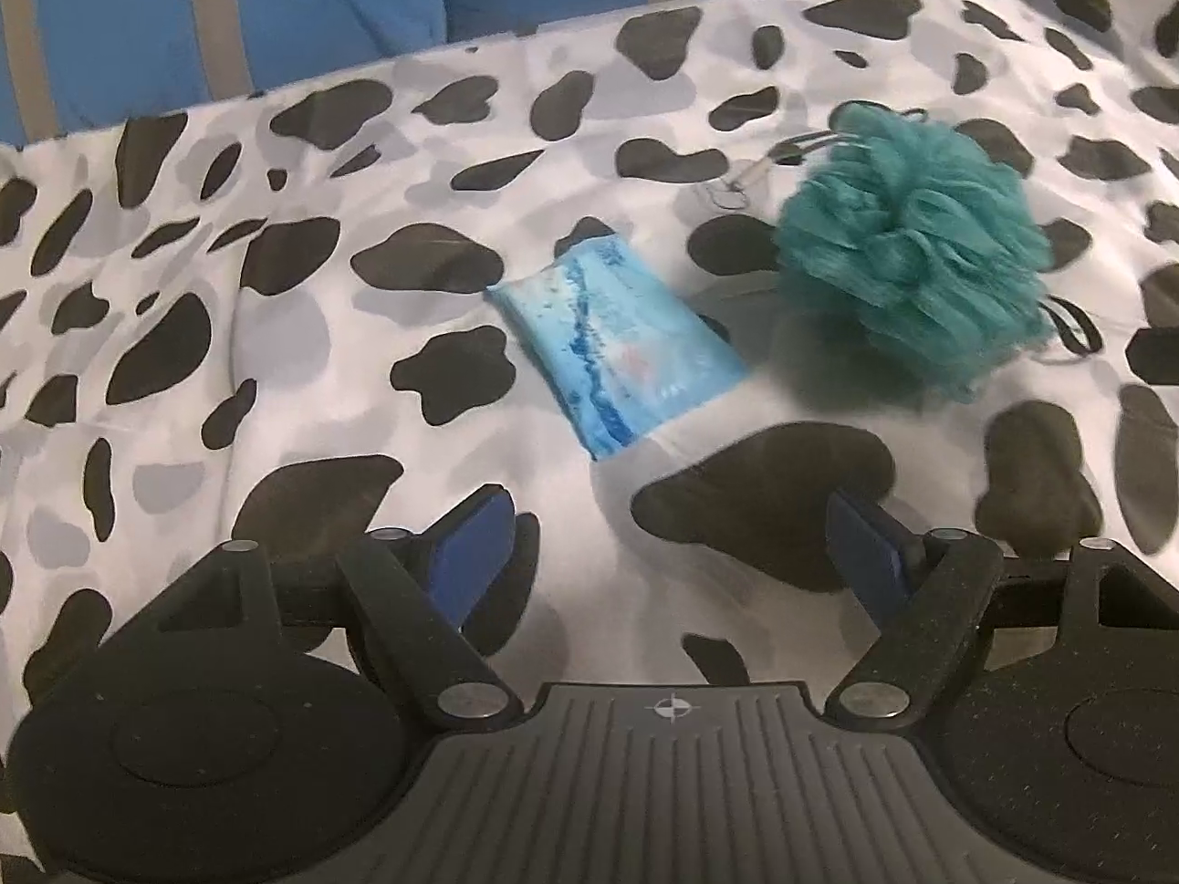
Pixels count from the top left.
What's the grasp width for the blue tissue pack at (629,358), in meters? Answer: Probably around 0.073 m.
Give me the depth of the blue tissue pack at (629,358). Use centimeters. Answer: Roughly 30.0 cm.
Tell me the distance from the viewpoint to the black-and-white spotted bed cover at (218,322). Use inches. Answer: The camera is 12.9 in from the black-and-white spotted bed cover at (218,322).
